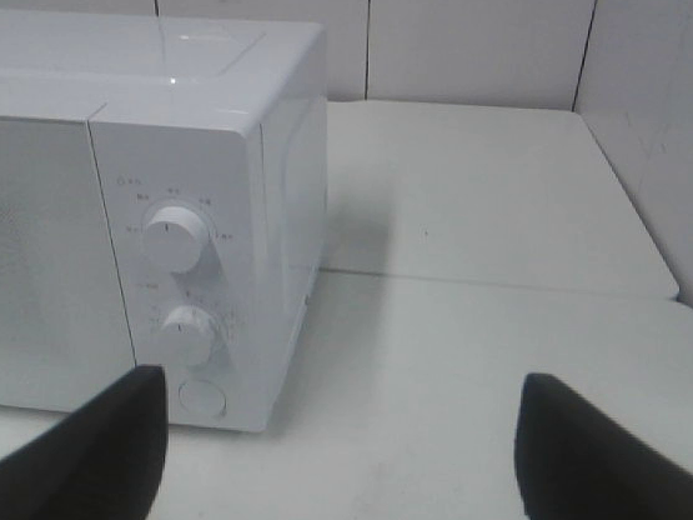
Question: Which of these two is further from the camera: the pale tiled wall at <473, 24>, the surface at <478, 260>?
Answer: The pale tiled wall at <473, 24> is the more distant one.

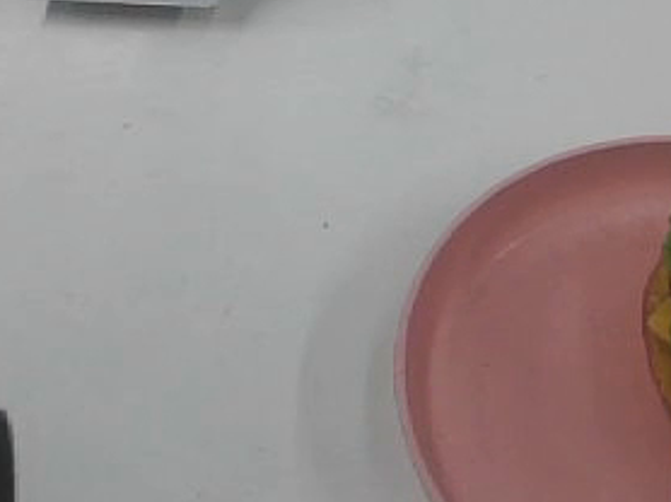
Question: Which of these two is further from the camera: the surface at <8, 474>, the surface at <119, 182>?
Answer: The surface at <119, 182> is the more distant one.

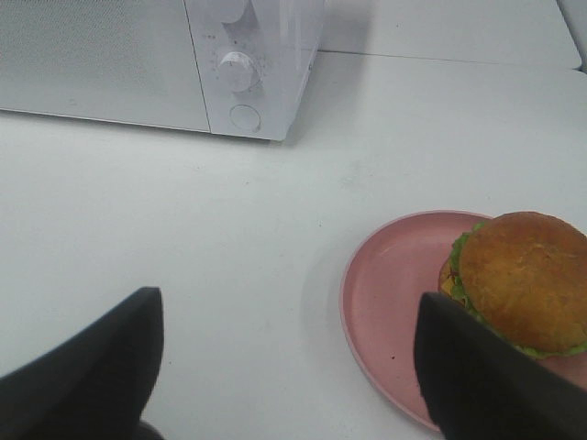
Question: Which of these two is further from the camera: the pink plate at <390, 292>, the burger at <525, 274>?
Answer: The pink plate is the more distant one.

